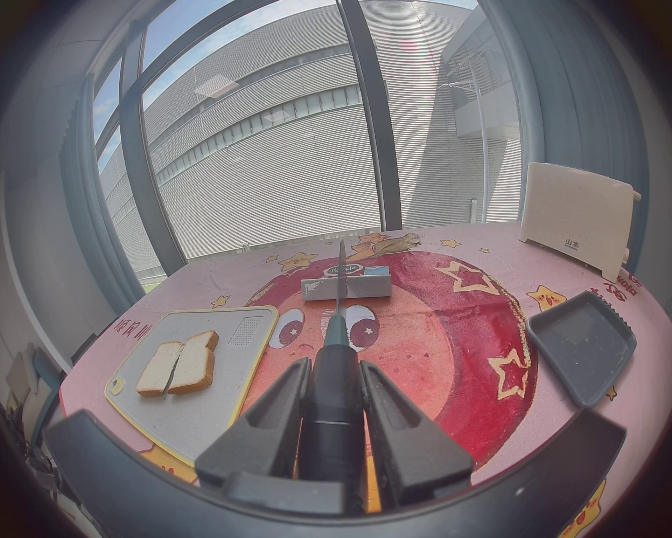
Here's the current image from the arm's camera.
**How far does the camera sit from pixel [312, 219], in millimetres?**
814

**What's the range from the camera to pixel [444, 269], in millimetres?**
238

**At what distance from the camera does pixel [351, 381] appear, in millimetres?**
75

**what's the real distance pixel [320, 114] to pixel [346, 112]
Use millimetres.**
104

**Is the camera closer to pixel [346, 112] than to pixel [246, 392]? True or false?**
False.

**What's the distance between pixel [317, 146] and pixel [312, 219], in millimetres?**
316

